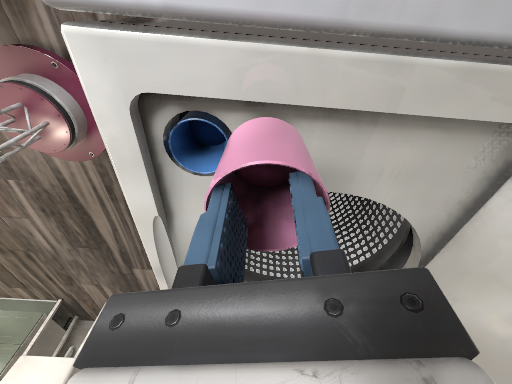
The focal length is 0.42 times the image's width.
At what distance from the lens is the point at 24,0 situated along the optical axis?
0.885m

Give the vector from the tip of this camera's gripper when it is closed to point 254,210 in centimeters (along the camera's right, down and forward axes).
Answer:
(-0.7, 0.7, 3.7)

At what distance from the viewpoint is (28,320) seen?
2.286m

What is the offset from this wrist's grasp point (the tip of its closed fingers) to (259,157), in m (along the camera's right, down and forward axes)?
(-0.004, -0.023, -0.025)

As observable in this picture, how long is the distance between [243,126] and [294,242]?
0.269 ft

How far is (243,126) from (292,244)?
83mm

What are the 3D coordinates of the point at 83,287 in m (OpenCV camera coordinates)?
(-1.746, 0.967, 2.300)

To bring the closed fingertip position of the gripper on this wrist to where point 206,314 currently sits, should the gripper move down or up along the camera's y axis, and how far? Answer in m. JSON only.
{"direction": "down", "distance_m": 0.027}

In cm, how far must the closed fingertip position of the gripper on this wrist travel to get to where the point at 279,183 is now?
5.8

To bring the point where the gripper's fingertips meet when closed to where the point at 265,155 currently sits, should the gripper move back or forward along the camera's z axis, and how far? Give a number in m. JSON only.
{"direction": "back", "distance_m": 0.024}

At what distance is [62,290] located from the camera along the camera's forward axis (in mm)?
2350

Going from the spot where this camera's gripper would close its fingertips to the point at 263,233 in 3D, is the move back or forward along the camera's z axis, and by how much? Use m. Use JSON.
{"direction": "forward", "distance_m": 0.023}

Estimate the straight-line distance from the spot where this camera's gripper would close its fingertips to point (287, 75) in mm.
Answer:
117

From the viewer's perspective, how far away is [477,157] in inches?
9.86

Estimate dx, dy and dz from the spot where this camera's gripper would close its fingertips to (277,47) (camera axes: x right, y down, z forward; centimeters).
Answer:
(1.1, -11.8, 4.4)

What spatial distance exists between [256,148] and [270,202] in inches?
2.68

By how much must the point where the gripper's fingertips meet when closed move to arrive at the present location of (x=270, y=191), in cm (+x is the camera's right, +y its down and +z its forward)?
(0.6, -0.7, 5.3)

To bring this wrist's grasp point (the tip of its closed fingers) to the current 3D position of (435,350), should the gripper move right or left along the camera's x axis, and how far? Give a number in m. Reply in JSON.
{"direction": "right", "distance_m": 0.030}

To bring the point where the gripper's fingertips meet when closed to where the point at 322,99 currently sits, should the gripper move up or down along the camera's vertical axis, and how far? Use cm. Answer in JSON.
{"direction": "up", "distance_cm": 8.7}

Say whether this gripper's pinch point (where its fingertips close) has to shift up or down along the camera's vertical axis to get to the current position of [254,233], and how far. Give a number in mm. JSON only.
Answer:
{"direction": "down", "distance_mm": 21}
